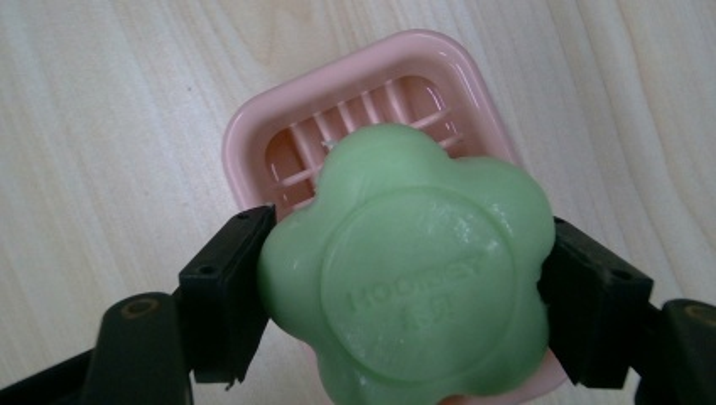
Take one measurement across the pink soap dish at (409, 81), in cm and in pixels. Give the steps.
True size: about 8.2 cm
Opposite edges: (223, 153), (487, 91)
Apparent size = sqrt((487 - 223)^2 + (153 - 91)^2) = 271 px
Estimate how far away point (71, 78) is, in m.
0.147
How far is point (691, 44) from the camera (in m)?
0.138
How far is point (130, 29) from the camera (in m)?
0.145
